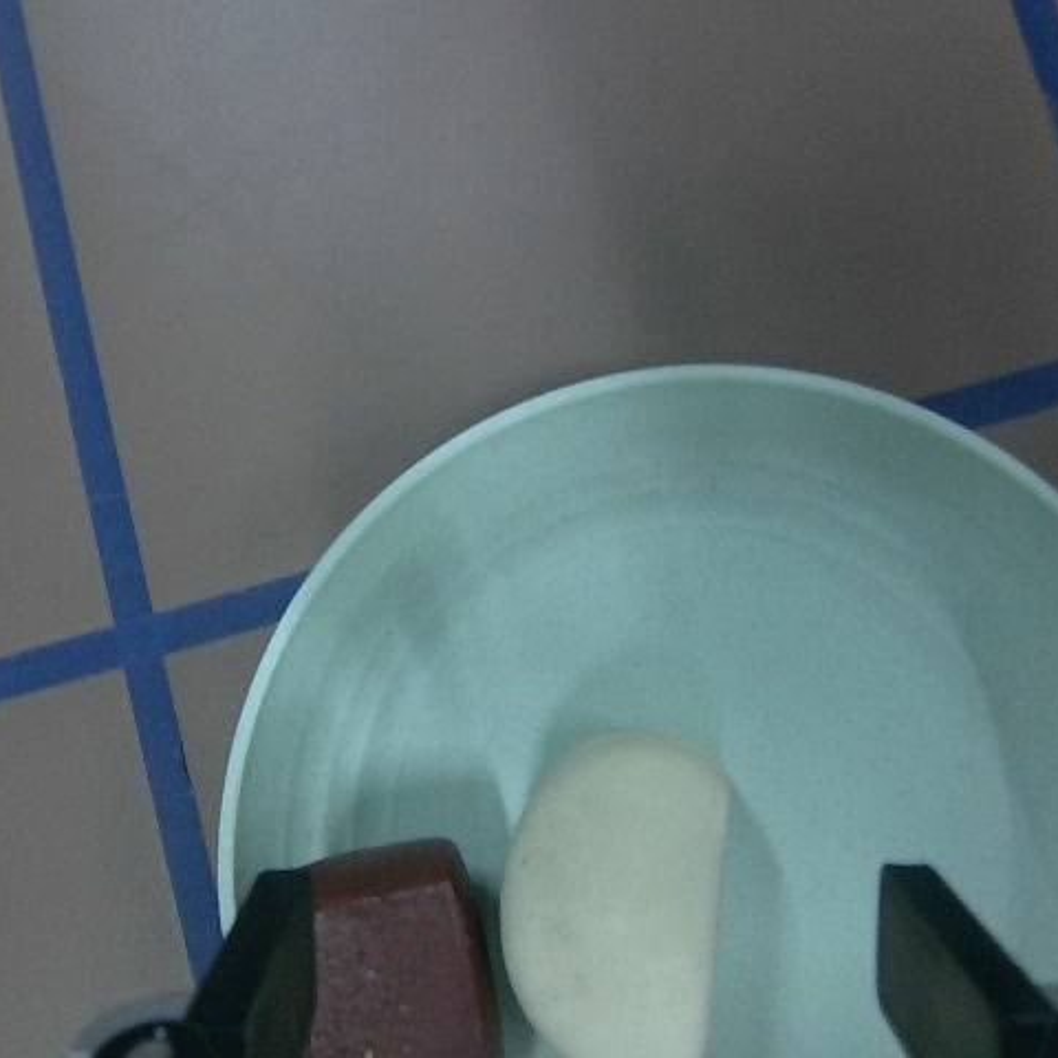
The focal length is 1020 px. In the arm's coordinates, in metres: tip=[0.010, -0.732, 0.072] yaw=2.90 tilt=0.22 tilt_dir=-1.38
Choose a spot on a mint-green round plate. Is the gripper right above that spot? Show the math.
Mint-green round plate: at (781, 571)
Where the gripper would land: (593, 856)
Gap right in the image ≈ 0.042 m
Gap up in the image ≈ 0.055 m
Image right, in the arm's axes = (cos(yaw), sin(yaw)) = (cos(2.90), sin(2.90)) = (-0.971, 0.239)
Image up, in the arm's axes = (-sin(yaw), cos(yaw)) = (-0.239, -0.971)
Move = gap right × image right + gap up × image up = 0.042 × (-0.971, 0.239) + 0.055 × (-0.239, -0.971) = (-0.054, -0.043) m
New position = tip + move = (0.010, -0.732) + (-0.054, -0.043) = (-0.044, -0.775) m
Length of the move = √((-0.054)² + (-0.043)²) = 0.069 m
Lined up (within 0.02 m)? 0.069 ≥ 0.02, so no
